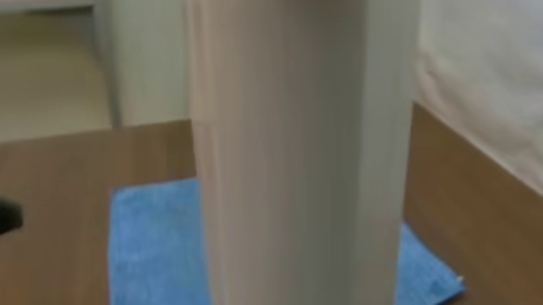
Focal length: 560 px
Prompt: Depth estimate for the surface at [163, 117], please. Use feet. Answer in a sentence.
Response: Relative to the camera, the surface at [163, 117] sits at a depth of 4.9 feet.

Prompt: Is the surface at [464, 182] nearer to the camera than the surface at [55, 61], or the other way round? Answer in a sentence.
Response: Looking at the surface at [55, 61] and the surface at [464, 182], what sits nearer the lens is the surface at [464, 182].

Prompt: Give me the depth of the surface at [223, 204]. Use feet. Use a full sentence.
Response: The distance from the camera to the surface at [223, 204] comes out to 0.2 feet.

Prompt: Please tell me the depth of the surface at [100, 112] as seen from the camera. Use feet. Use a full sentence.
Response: The distance from the camera to the surface at [100, 112] comes out to 4.7 feet.

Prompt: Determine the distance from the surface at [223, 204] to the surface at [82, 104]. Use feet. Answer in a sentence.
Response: The distance from the surface at [223, 204] to the surface at [82, 104] is 4.7 feet.

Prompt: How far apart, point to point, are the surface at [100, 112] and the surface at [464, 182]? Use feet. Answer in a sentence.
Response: Between the surface at [100, 112] and the surface at [464, 182], the distance is 3.4 feet.

